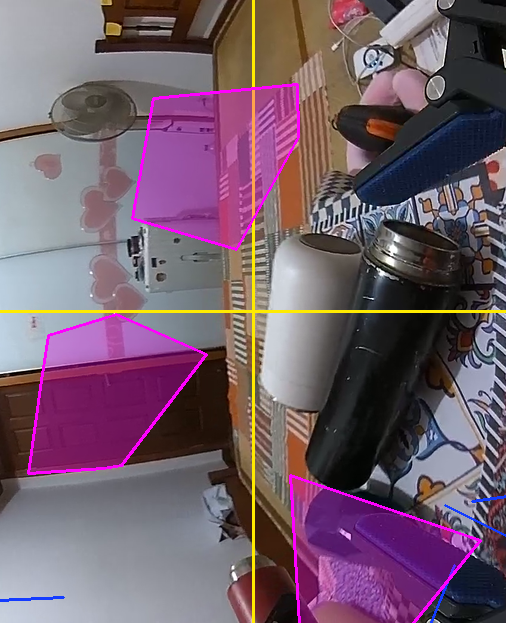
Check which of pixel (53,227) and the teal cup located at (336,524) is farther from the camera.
pixel (53,227)

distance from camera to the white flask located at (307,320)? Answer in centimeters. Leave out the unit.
26.4

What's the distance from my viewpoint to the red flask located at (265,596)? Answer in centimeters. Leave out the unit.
22.8

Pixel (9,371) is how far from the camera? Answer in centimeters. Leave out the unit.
185.8

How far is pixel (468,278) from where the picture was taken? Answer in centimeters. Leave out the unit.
19.9

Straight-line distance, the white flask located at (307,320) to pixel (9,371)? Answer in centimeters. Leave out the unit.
221.6

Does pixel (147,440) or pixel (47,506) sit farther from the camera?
pixel (147,440)

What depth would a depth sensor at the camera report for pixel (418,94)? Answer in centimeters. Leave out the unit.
37.1

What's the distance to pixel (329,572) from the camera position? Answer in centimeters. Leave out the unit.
38.9

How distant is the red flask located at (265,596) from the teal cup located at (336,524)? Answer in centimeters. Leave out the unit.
8.4

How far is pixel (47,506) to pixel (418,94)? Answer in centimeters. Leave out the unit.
295.7

